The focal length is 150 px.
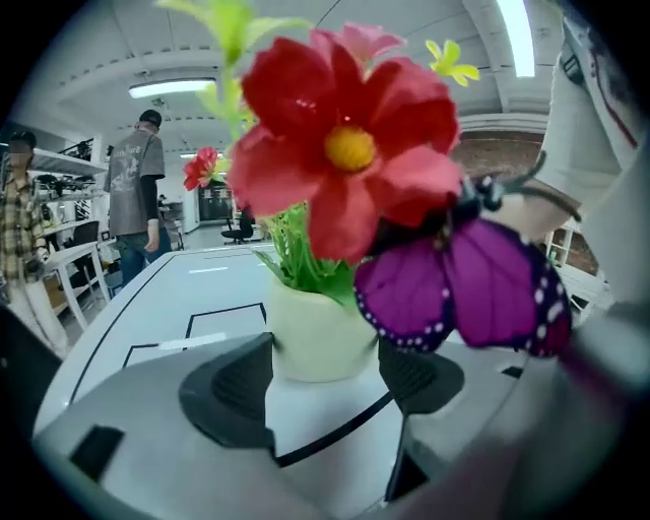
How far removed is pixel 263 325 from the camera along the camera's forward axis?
0.174 metres
